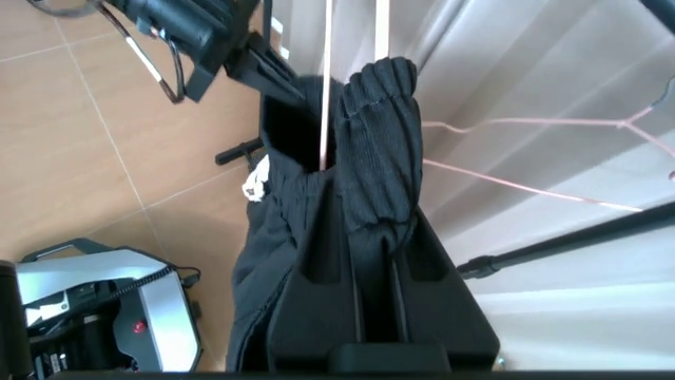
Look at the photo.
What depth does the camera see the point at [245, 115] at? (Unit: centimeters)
141.8 cm, roughly.
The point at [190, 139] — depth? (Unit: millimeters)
Estimated at 1336 mm.
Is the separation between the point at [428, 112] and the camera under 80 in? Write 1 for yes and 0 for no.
1
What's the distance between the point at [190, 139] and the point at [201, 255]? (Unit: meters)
Straight line: 0.459 m.
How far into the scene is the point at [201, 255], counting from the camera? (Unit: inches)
It's about 47.5 in away.
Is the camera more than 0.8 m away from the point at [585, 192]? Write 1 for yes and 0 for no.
0
